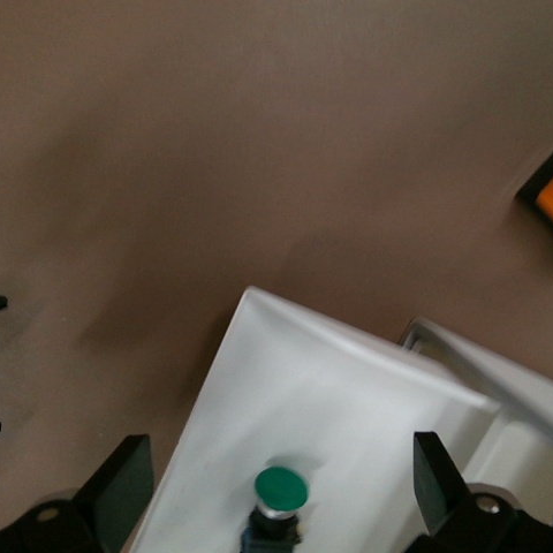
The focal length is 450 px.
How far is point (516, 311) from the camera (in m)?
0.411
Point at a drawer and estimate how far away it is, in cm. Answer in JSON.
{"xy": [320, 391], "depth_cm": 31.6}
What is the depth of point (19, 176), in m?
0.330
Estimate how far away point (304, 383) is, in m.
0.313
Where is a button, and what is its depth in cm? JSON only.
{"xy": [280, 490], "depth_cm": 30.5}
